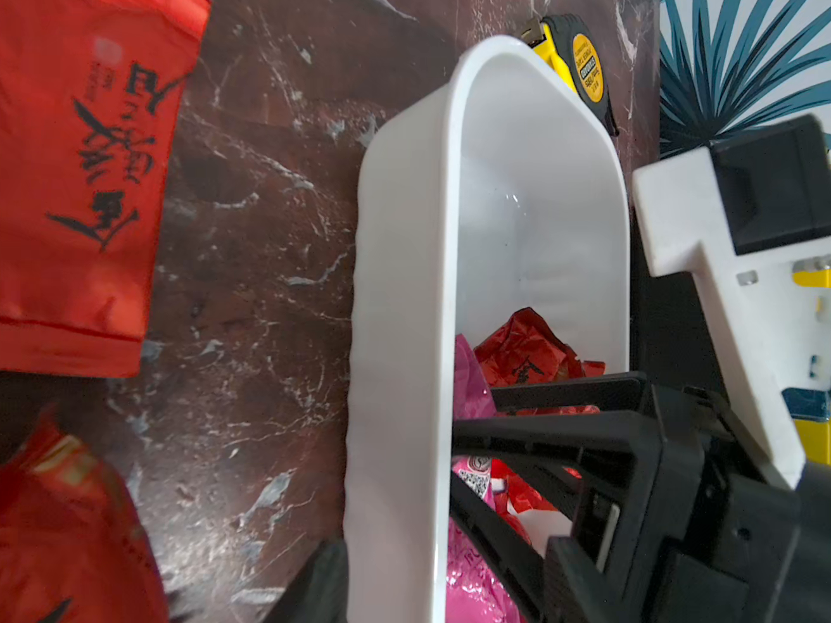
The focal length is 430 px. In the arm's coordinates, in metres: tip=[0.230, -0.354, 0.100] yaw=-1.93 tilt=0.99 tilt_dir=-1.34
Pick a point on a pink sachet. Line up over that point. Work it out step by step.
Pink sachet: pixel (482, 612)
Going straight down, the gripper lands at: (254, 472)
Gap right in the picture ≈ 0.065 m
Gap up in the picture ≈ -0.058 m
Picture right, in the arm's axes = (cos(yaw), sin(yaw)) = (cos(-1.93), sin(-1.93)) = (-0.352, -0.936)
Picture up, in the arm's axes = (-sin(yaw), cos(yaw)) = (0.936, -0.352)
Move = gap right * picture right + gap up * picture up = 0.065 * (-0.352, -0.936) + (-0.058) * (0.936, -0.352) = (-0.077, -0.040) m
Target = tip + move = (0.230, -0.354) + (-0.077, -0.040) = (0.153, -0.394) m
Length of the move = sqrt((-0.077)^2 + (-0.040)^2) = 0.087 m
Lined up to begin with (within 0.02 m)? 0.087 >= 0.02, so no
